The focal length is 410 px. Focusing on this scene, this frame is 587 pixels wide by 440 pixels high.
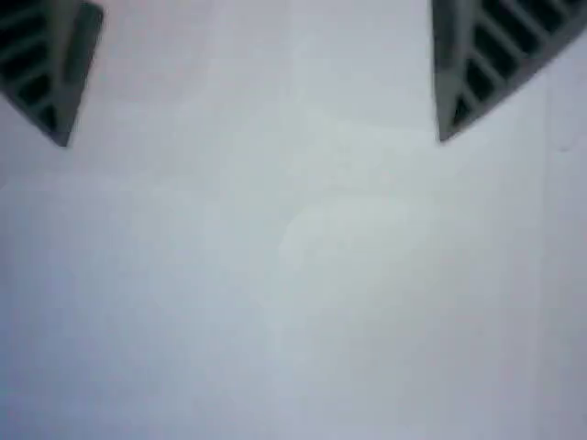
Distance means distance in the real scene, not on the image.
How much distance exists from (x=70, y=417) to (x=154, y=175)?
128 millimetres

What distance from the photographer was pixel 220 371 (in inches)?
8.09

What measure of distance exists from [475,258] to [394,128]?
7.4 centimetres

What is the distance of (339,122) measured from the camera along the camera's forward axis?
0.203 m

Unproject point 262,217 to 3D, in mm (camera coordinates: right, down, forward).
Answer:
(-15, -1, 205)

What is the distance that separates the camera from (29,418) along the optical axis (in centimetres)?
20.8

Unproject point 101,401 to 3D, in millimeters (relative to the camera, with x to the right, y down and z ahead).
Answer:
(-96, 91, 207)

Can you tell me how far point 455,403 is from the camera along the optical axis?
202 millimetres

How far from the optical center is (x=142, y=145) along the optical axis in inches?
8.10

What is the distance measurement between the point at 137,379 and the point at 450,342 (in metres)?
0.155

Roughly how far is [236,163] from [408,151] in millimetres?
85

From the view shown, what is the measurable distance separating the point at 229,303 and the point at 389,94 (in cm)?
12.9

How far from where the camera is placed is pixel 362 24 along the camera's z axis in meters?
0.203

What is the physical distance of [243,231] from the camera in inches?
8.07

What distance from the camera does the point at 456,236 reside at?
0.661 ft

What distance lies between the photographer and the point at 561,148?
0.199 meters

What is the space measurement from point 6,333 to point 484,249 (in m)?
0.240

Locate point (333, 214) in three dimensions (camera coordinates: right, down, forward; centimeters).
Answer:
(2.0, -0.3, 20.3)
